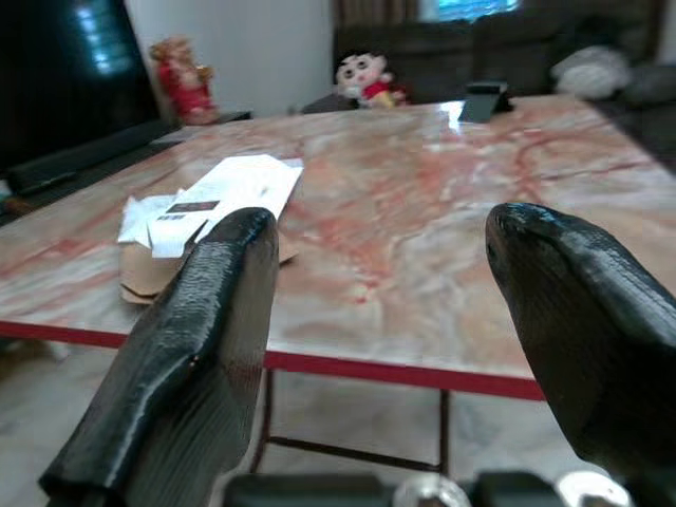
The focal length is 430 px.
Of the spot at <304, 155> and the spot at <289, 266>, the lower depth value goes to the spot at <289, 266>.
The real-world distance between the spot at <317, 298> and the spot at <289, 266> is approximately 6.4 centimetres.
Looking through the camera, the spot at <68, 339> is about 35.7 centimetres away.
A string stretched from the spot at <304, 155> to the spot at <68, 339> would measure 47.6 centimetres.
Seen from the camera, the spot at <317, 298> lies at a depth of 34.0 centimetres.
